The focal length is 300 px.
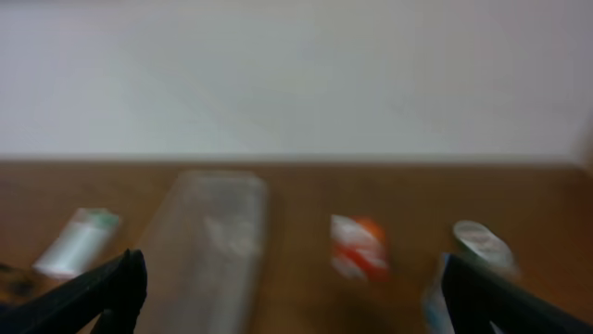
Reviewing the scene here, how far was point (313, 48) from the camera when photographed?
0.55 meters

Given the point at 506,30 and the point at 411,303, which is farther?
the point at 506,30

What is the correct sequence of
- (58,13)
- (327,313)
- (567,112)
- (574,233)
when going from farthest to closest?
(567,112), (58,13), (574,233), (327,313)

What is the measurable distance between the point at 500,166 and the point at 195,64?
0.67m

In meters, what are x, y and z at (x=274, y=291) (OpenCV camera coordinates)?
(-0.028, 0.182, 0.434)

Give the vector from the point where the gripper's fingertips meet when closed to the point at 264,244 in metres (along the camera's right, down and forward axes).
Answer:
(-0.049, 0.097, 0.408)

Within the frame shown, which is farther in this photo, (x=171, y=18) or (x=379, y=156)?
(x=379, y=156)

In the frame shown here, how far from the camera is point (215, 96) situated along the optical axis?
0.62m

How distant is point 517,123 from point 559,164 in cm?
14.4

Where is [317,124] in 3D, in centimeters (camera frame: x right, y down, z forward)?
(5.0, -8.7, 64.2)

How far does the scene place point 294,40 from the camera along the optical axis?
539mm

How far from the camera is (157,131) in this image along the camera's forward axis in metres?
0.69

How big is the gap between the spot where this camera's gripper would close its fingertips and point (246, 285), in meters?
0.38

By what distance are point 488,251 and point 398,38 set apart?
0.37m

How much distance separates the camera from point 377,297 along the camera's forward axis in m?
0.42

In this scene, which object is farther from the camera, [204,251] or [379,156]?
[379,156]

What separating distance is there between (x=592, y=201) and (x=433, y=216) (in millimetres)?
299

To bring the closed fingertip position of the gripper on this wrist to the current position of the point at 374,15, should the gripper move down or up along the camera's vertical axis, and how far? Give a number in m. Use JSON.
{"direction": "up", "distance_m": 0.288}

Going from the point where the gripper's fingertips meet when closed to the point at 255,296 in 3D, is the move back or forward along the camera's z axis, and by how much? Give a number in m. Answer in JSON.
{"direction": "forward", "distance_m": 0.335}

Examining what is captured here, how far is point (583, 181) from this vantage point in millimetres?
591

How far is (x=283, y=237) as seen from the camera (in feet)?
1.69

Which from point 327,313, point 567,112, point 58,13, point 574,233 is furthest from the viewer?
point 567,112

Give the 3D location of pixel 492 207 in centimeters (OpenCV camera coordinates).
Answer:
(36.5, 7.6, 54.8)

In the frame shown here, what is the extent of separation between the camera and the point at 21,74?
626 mm

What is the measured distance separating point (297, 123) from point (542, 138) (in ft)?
1.67

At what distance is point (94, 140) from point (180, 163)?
0.22m

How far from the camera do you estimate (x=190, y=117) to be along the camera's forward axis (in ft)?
2.15
